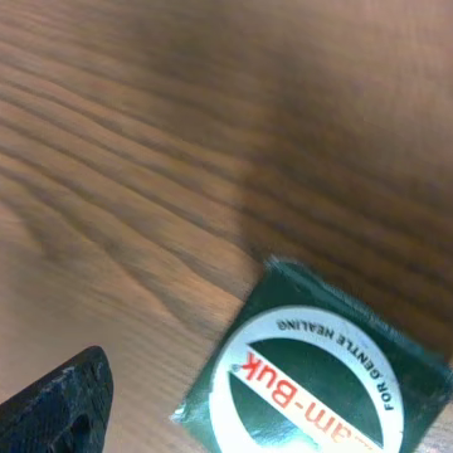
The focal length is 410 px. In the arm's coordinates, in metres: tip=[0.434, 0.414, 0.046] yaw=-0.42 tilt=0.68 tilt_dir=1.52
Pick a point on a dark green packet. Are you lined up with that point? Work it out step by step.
Dark green packet: at (317, 383)
Where the gripper would land, going straight down: (302, 362)
Error right in the picture ≈ 0.005 m
Error up in the picture ≈ -0.006 m
Picture right, in the arm's axes = (cos(yaw), sin(yaw)) = (cos(-0.42), sin(-0.42)) = (0.913, -0.408)
Picture up, in the arm's axes = (-sin(yaw), cos(yaw)) = (0.408, 0.913)
Move = error right * picture right + error up * picture up = 0.005 * (0.913, -0.408) + (-0.006) * (0.408, 0.913) = (0.002, -0.008) m
Goal = tip + move = (0.434, 0.414) + (0.002, -0.008) = (0.436, 0.406) m
Length of the move = sqrt(0.002^2 + (-0.008)^2) = 0.008 m
Lined up (within 0.02 m)? 0.008 < 0.02, so yes
